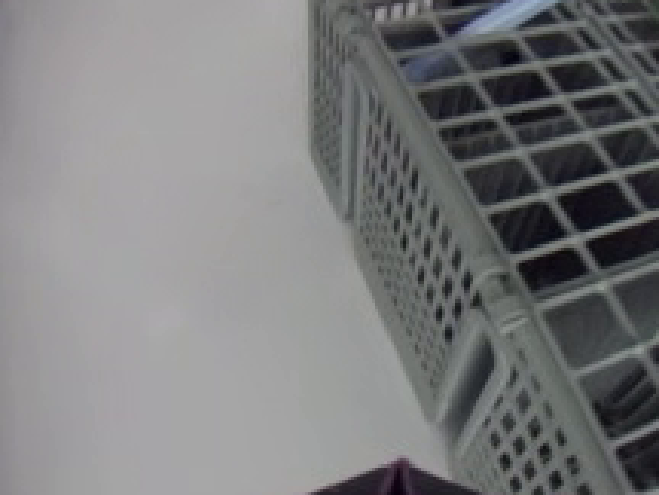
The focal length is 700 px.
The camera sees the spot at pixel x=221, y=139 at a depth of 0.336 meters.
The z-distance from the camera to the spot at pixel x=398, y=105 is 0.203 meters.
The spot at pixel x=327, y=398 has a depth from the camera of 0.261 meters.
